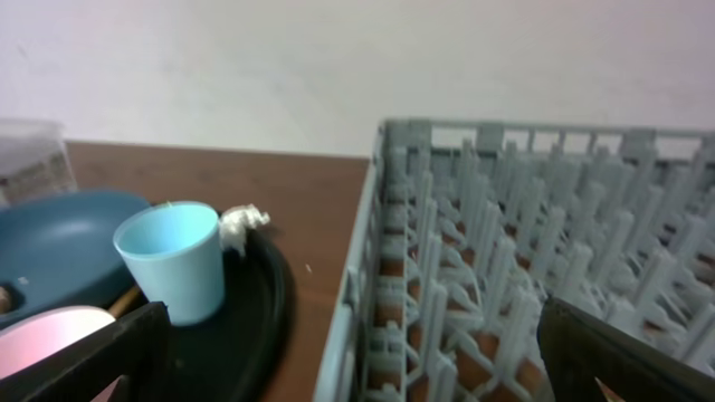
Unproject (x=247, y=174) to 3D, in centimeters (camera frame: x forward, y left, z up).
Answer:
(57.8, 17.0, 3.9)

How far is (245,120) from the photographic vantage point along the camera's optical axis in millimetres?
632

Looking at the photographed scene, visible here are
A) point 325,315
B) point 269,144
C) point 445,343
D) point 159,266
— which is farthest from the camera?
point 269,144

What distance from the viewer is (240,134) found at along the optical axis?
0.646 m

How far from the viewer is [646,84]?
511 mm

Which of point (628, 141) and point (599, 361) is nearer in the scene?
point (599, 361)

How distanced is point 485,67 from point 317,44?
254 mm

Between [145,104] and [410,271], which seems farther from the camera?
[145,104]

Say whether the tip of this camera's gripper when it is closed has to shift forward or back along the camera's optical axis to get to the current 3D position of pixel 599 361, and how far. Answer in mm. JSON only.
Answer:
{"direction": "back", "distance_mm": 25}

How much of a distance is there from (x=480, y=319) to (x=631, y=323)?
11.2 centimetres

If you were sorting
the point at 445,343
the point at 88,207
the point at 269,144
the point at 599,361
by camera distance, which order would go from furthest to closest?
the point at 269,144, the point at 88,207, the point at 445,343, the point at 599,361

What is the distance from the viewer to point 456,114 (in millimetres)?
572

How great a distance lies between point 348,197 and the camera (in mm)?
512

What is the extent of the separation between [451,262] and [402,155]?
0.197 metres

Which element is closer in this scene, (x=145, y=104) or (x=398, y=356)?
(x=398, y=356)

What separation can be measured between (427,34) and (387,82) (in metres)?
0.089

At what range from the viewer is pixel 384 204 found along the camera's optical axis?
451 millimetres

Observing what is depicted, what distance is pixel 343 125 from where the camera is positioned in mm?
610

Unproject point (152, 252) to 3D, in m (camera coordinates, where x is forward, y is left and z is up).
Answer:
(0.305, 0.171, -0.045)

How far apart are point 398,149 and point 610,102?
0.325 metres

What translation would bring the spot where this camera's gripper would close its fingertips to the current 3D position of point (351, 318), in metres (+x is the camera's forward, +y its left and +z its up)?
(0.101, 0.001, -0.030)

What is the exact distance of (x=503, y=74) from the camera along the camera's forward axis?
1.750 ft

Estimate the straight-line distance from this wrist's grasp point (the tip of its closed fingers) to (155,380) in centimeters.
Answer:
4.8

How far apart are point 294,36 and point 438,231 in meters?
0.371

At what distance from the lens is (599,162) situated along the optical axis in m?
0.412

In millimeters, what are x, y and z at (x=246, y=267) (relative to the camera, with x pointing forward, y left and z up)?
(373, 111, -70)

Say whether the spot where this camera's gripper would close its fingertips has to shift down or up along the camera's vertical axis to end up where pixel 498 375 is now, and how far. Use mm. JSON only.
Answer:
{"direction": "down", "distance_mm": 90}
